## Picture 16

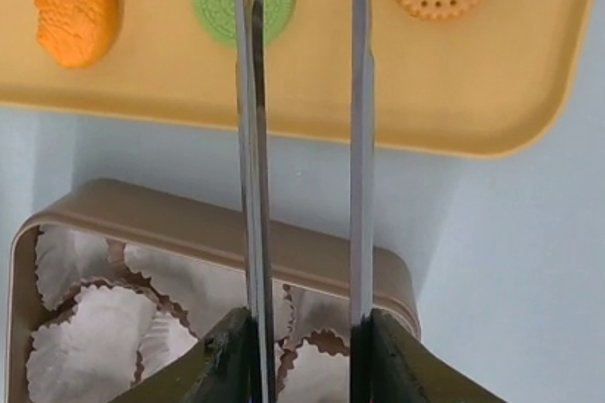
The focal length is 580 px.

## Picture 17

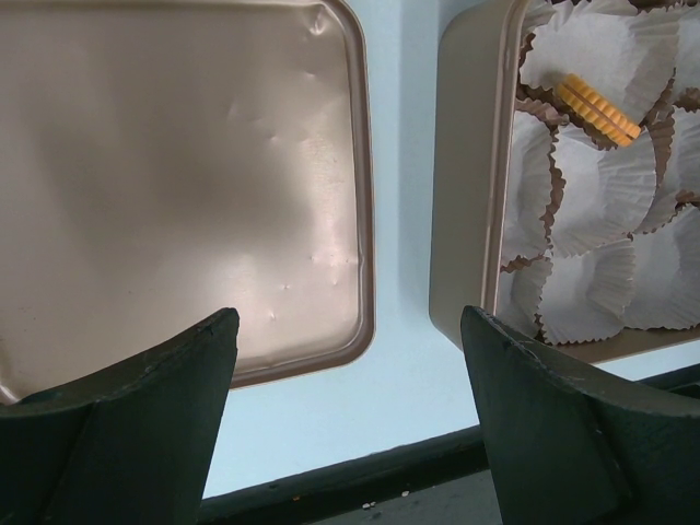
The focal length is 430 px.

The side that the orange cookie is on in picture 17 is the right.
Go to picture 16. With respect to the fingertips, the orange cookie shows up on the left side of the frame.
